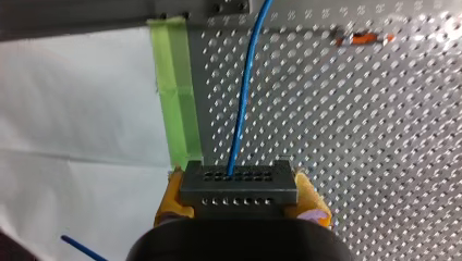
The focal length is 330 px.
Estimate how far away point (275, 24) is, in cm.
40.2
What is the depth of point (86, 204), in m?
0.566
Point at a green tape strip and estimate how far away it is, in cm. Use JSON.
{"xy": [169, 32], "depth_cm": 43.0}
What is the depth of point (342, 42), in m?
0.393
